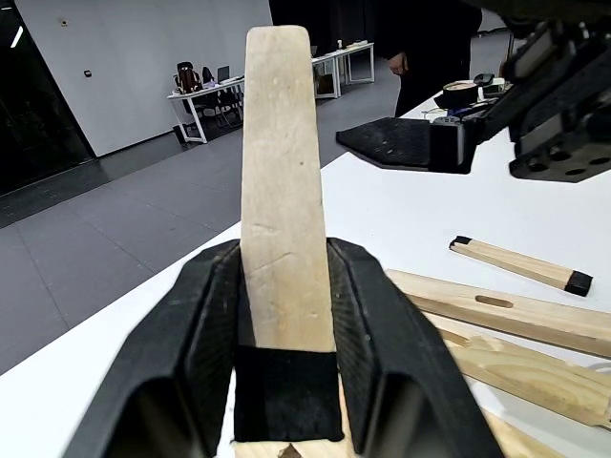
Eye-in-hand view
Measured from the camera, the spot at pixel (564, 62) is 11.3 centimeters away.
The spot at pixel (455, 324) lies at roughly 28.2 centimeters from the camera.
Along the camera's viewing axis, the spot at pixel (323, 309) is 8.6 centimeters out.
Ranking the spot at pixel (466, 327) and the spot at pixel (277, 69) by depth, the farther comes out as the spot at pixel (466, 327).
